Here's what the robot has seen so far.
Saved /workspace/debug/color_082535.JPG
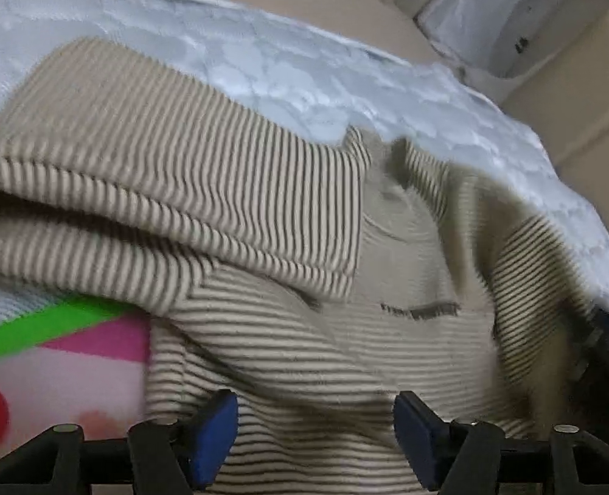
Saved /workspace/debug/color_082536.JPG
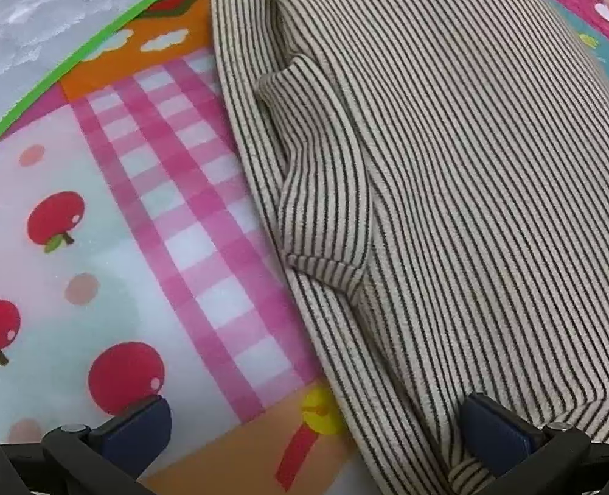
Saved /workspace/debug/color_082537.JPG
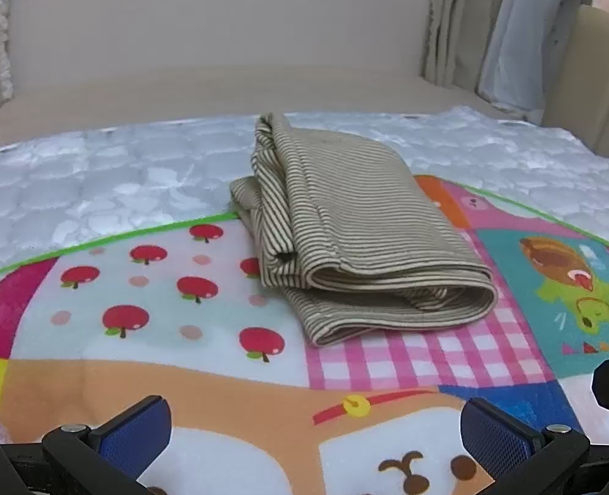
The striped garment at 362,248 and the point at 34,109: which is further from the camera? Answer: The point at 34,109
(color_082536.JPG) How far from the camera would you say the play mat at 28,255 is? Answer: Approx. 17.1 centimeters
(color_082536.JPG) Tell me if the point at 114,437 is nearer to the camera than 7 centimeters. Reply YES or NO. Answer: NO
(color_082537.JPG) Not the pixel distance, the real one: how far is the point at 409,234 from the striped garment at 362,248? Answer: Approx. 4.8 centimeters
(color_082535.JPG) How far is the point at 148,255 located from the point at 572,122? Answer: Approx. 80.7 centimeters
